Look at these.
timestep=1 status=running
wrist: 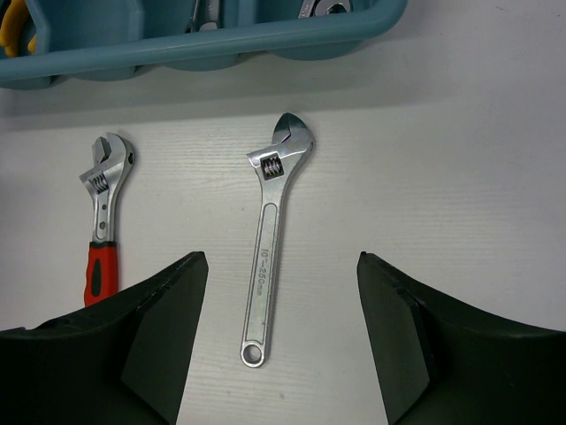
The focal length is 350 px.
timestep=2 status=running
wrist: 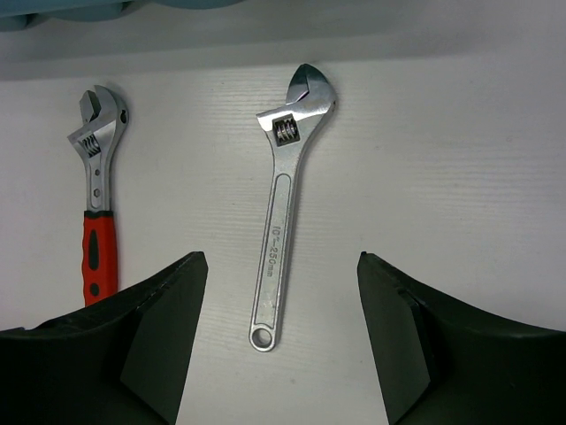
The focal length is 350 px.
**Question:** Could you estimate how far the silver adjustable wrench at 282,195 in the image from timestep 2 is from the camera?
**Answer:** About 11.5 inches.

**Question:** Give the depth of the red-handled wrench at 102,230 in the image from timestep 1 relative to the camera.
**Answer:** About 15.1 inches.

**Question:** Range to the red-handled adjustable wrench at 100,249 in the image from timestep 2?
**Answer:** About 13.4 inches.

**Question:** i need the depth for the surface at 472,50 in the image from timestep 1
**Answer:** About 12.3 inches.

